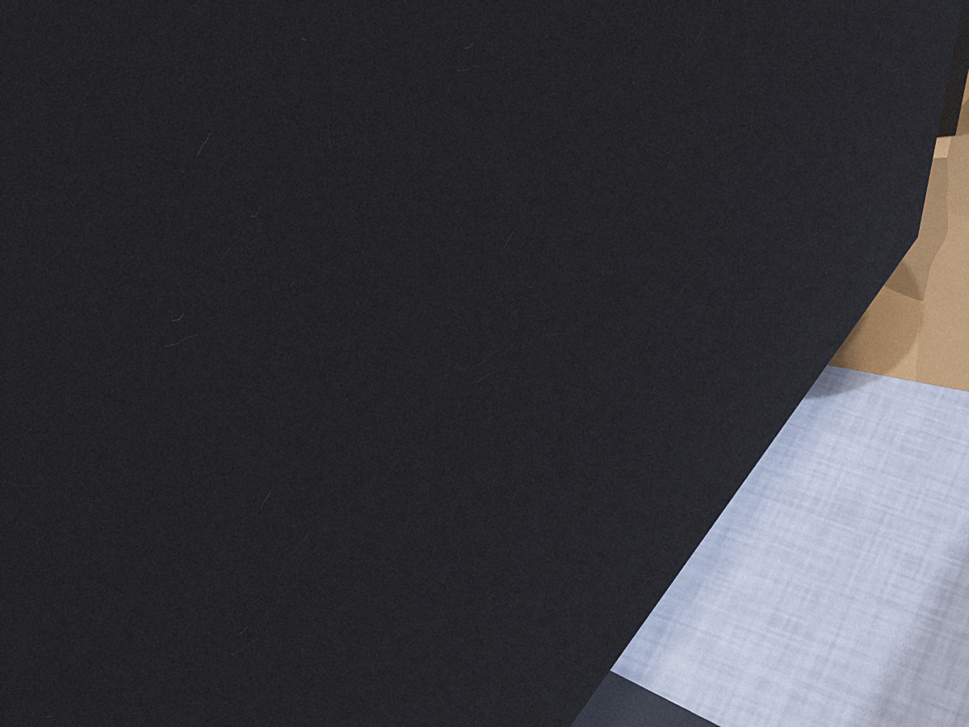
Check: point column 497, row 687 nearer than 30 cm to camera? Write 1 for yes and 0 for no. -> 0
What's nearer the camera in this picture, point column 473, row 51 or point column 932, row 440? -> Pretty sure it's point column 473, row 51.
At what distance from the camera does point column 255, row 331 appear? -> 28.8 cm, roughly.
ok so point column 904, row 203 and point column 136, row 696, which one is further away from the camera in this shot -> Point column 904, row 203 is the more distant one.
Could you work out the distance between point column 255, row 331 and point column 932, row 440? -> That's roughly 48.8 cm.
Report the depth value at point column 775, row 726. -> Somewhere near 63.6 cm.
